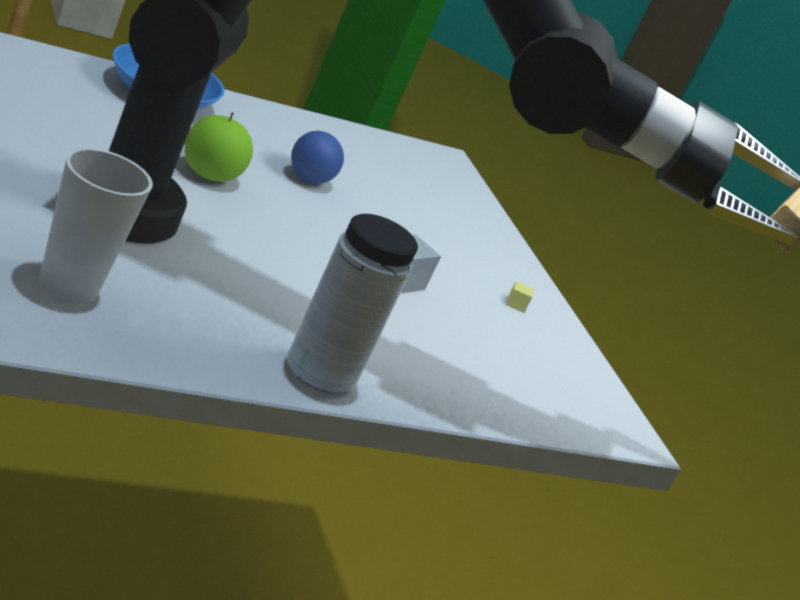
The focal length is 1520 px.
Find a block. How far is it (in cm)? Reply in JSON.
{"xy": [520, 297], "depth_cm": 156.2}
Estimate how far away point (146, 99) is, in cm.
131.7
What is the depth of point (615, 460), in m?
1.39
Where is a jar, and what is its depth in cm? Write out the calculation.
Position in the image: (352, 303)
Edges: (311, 387), (391, 220)
Size in pixels = sqrt((391 - 311)^2 + (387 - 220)^2) = 185 px
Physical size ≈ 15.5 cm
Depth = focal length * physical size / size in pixels = 1520 * 15.5 / 185 = 127.4 cm
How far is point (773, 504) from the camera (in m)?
2.93
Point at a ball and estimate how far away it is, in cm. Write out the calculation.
Position in the image: (317, 157)
Edges: (291, 157), (343, 157)
Size in pixels = 343 - 291 = 52 px
Physical size ≈ 5.5 cm
Depth = focal length * physical size / size in pixels = 1520 * 5.5 / 52 = 160.8 cm
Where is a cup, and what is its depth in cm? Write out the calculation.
Position in the image: (91, 222)
Edges: (49, 292), (117, 155)
Size in pixels = sqrt((117 - 49)^2 + (292 - 155)^2) = 153 px
Physical size ≈ 12.4 cm
Depth = focal length * physical size / size in pixels = 1520 * 12.4 / 153 = 123.2 cm
